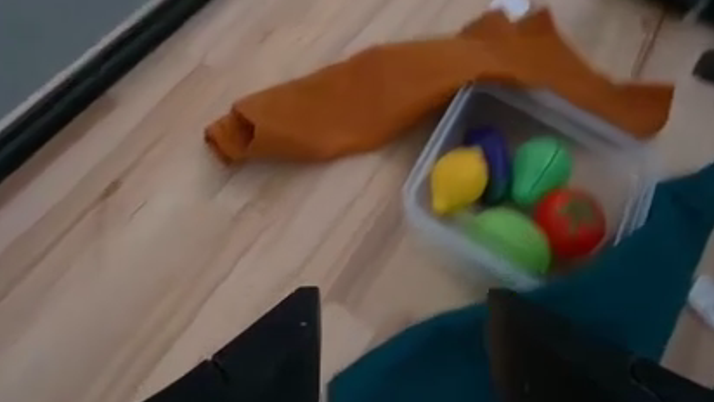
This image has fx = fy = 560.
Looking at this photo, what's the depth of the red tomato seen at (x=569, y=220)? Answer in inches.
Somewhere near 17.1 in.
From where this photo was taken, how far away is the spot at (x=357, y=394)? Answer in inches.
Around 14.9 in.
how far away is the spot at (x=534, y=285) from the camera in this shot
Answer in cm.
Approximately 37.7 cm.
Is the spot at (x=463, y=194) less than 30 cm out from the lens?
nope
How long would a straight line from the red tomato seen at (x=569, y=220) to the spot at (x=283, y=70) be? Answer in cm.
roughly 28.2 cm
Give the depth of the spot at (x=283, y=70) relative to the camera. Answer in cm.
Somewhere near 52.0 cm.
